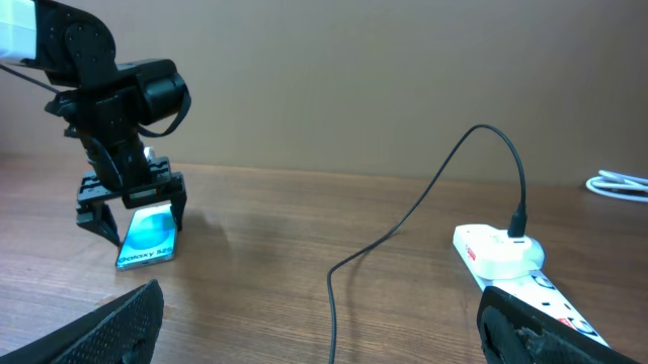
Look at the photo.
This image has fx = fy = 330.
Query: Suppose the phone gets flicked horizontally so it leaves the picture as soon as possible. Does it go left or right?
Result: left
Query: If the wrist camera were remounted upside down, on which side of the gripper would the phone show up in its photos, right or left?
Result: right
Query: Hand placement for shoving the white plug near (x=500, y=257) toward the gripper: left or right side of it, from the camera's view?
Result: right
